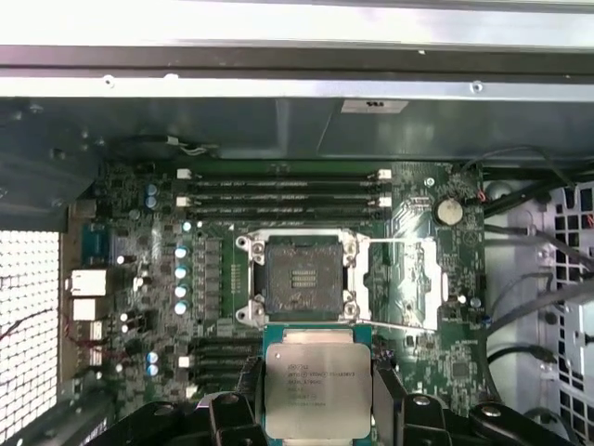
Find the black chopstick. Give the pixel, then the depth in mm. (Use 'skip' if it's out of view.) skip
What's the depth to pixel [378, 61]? 135 millimeters
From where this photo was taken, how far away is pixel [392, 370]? 140 millimeters
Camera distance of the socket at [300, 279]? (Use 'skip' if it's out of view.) 280 millimeters
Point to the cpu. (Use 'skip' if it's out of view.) [316, 385]
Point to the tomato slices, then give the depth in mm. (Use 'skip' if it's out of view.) skip
